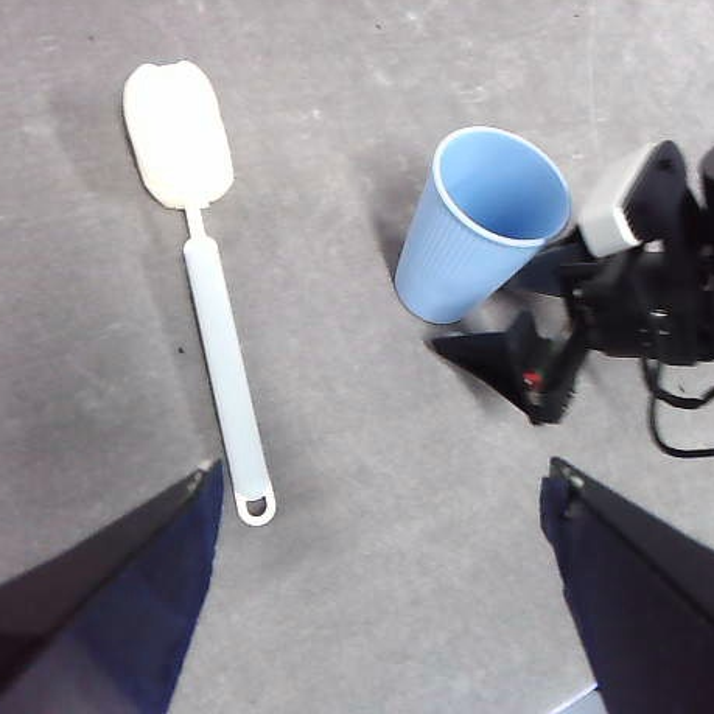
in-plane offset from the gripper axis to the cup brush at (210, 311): left: 0.097 meters; down: 0.050 meters
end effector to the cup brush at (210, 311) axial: 0.258 meters
